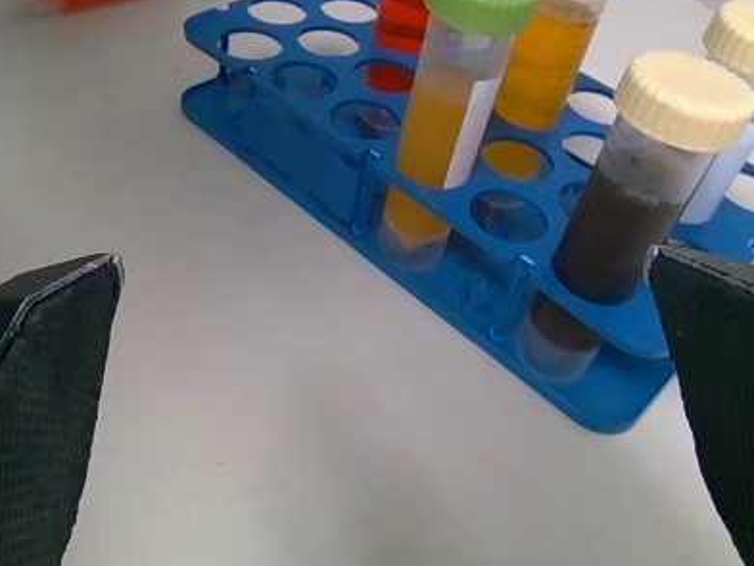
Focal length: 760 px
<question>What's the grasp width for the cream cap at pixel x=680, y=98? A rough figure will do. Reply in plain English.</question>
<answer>Probably around 3 centimeters.</answer>
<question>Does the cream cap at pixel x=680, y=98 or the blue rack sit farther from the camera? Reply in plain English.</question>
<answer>That's the blue rack.</answer>
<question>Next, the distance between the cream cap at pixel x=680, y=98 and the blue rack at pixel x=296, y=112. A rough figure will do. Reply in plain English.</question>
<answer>roughly 14 centimeters</answer>
